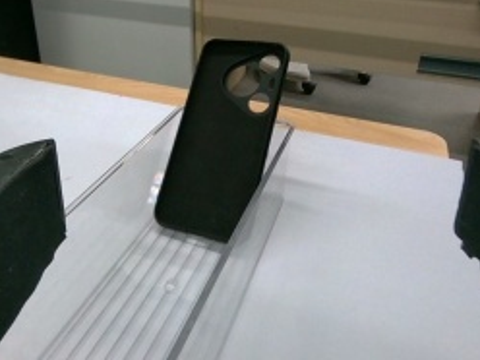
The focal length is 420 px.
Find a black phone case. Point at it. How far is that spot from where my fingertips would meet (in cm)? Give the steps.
Where the fingertips would meet: at (254, 159), depth ≈ 11.2 cm
Black phone case: at (219, 140), depth ≈ 33.9 cm
Forward = object depth − fingertip depth = 33.9 − 11.2 = 22.7 cm
Right of the fingertips ≈ -1.0 cm
Down from the fingertips ≈ 0.1 cm
Straight-line distance = √(forward² + right² + down²) = √(22.7² + (-1.0)² + 0.1²) = 22.7 cm
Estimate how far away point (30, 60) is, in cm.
162.9
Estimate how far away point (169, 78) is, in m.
1.746
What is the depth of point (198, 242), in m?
0.317
